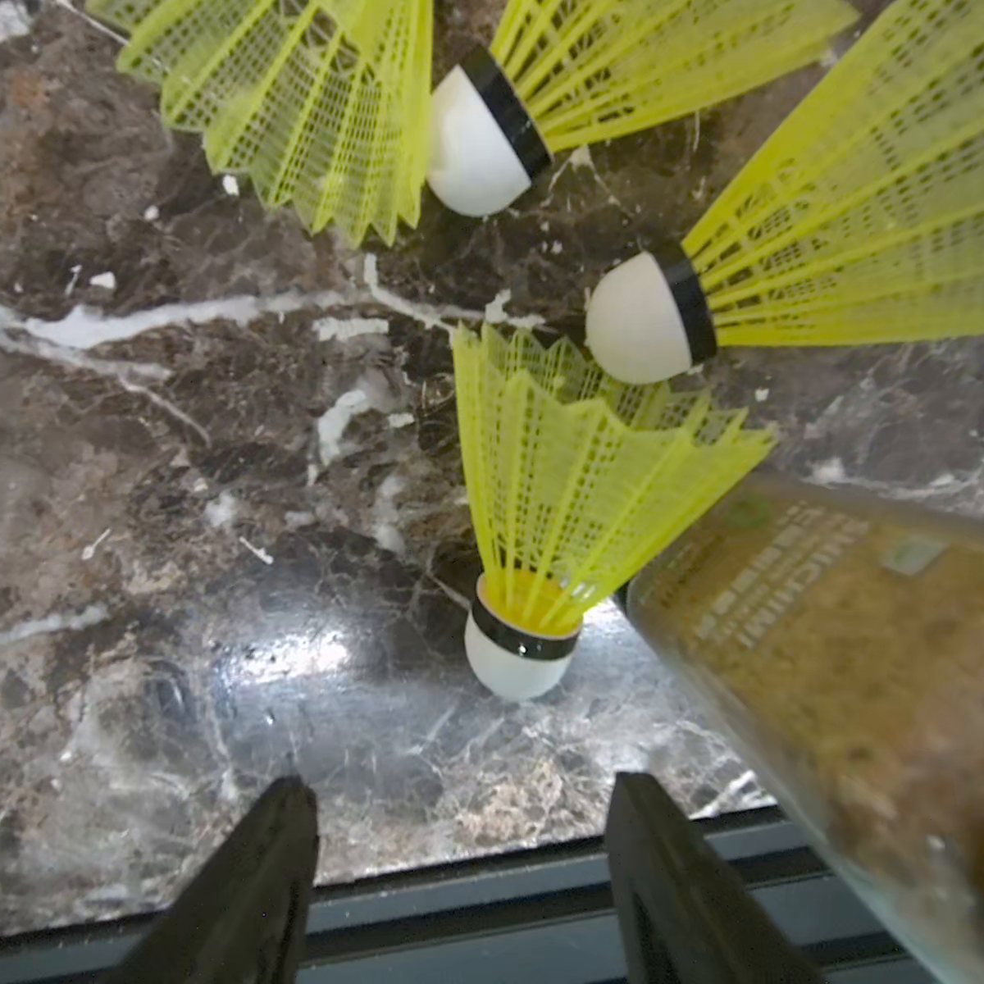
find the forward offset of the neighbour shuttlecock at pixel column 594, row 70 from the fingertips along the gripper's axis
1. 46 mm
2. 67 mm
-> 2
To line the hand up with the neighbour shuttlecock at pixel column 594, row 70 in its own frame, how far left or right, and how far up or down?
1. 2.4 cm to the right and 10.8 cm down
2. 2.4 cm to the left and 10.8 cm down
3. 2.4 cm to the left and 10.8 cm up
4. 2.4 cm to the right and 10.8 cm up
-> 4
